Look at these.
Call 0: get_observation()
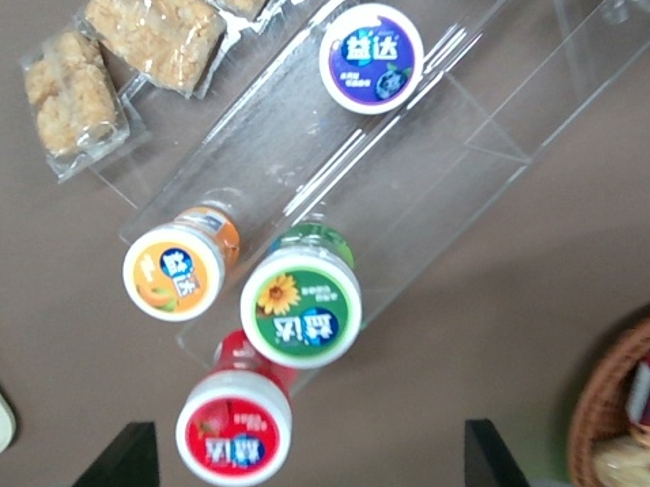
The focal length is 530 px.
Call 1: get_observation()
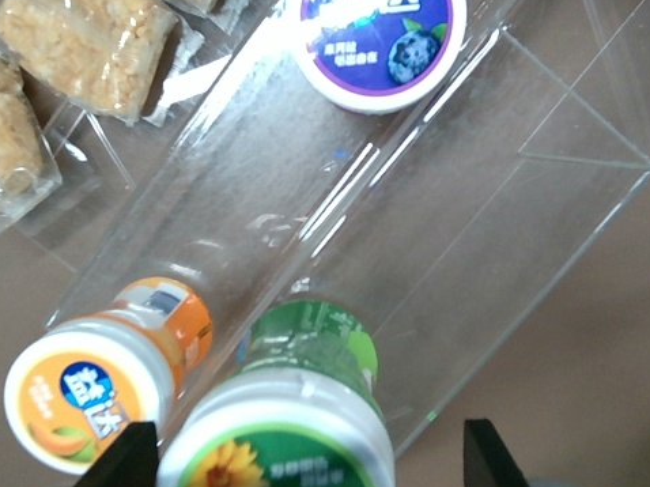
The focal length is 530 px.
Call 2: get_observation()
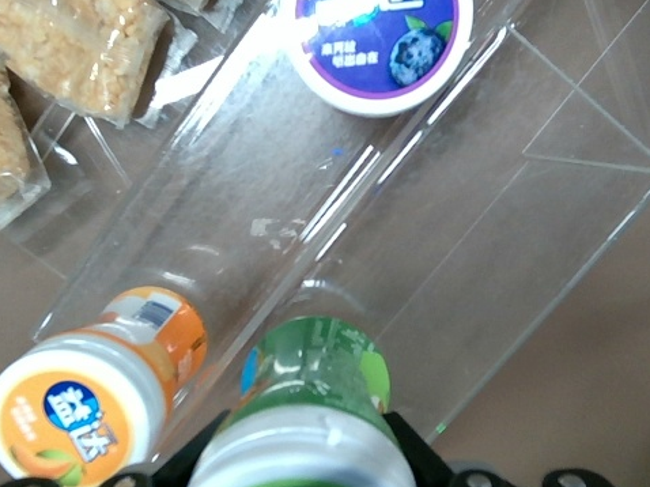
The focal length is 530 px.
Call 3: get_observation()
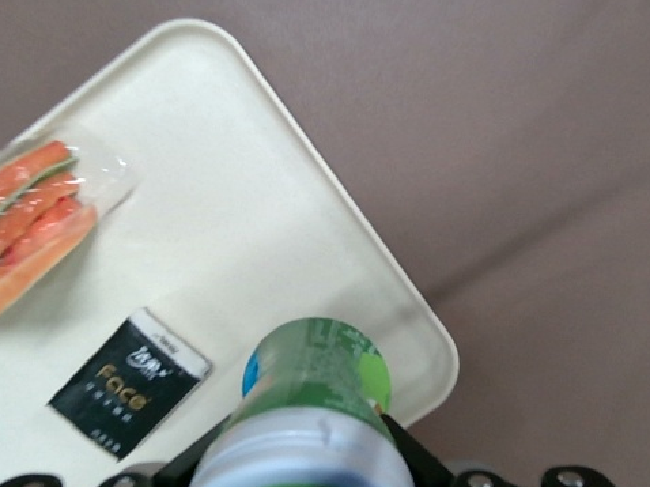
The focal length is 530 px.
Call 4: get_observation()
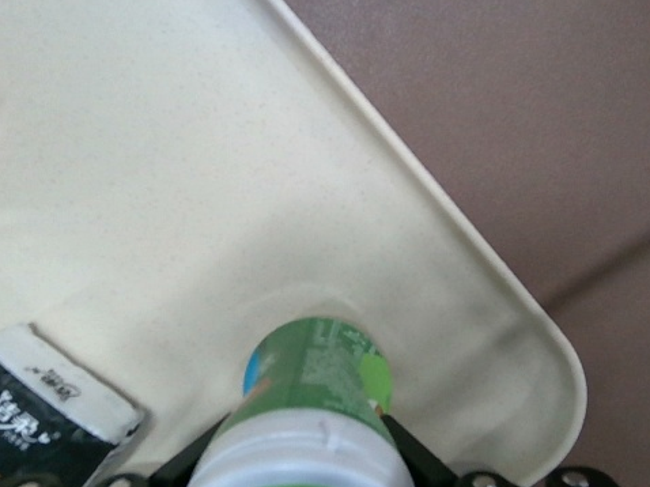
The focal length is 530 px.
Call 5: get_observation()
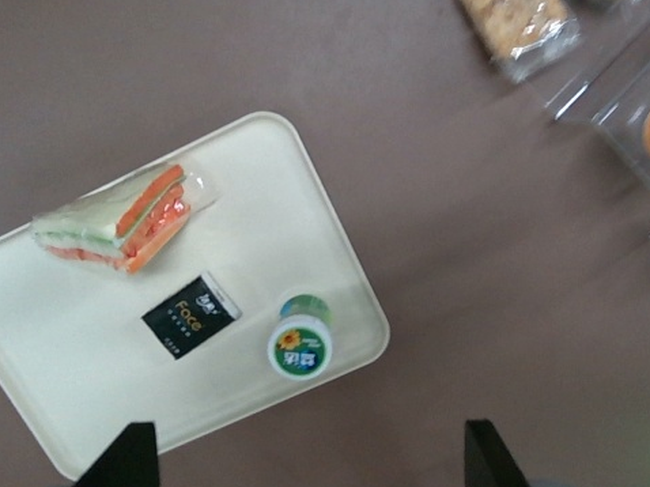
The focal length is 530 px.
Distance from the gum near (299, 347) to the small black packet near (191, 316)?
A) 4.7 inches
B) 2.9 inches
A) 4.7 inches
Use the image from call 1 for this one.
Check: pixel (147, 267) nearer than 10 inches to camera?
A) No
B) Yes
A) No
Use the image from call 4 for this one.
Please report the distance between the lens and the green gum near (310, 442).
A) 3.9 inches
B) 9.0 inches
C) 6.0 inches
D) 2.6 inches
A) 3.9 inches
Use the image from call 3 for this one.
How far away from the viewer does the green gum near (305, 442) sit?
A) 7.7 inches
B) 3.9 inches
B) 3.9 inches
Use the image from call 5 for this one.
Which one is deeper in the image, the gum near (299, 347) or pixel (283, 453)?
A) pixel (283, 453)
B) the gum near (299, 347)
A) pixel (283, 453)
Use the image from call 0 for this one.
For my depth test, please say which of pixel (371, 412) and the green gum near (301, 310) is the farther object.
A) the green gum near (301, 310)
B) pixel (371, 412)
B) pixel (371, 412)
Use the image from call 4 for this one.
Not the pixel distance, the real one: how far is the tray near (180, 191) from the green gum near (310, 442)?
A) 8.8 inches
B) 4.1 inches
B) 4.1 inches
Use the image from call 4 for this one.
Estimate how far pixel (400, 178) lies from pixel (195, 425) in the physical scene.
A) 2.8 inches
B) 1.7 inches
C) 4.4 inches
C) 4.4 inches
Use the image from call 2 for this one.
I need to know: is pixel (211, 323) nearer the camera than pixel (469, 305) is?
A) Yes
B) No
B) No
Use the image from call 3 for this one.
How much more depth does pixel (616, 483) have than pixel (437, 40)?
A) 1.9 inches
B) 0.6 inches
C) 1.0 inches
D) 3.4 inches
A) 1.9 inches
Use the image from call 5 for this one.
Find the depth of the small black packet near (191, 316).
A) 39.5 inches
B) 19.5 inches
B) 19.5 inches
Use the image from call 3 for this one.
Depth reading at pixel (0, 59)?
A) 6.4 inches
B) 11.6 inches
B) 11.6 inches
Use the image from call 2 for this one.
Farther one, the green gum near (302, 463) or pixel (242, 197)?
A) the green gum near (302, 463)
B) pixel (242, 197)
B) pixel (242, 197)
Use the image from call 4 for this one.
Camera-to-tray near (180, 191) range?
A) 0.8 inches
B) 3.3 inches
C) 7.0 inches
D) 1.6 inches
C) 7.0 inches
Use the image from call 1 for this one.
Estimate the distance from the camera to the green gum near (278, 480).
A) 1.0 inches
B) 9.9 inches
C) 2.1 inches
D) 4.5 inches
D) 4.5 inches
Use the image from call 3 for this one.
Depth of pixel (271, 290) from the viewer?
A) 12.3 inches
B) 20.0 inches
A) 12.3 inches
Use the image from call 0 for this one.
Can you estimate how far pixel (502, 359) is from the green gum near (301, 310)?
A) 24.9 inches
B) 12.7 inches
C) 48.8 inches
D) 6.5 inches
B) 12.7 inches
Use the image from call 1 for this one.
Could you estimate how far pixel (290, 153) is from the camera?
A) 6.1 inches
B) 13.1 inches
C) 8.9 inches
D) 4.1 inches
B) 13.1 inches
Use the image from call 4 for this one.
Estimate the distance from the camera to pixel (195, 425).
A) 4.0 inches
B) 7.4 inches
B) 7.4 inches
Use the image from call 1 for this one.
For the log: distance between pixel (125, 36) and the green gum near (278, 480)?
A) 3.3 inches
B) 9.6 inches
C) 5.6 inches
B) 9.6 inches
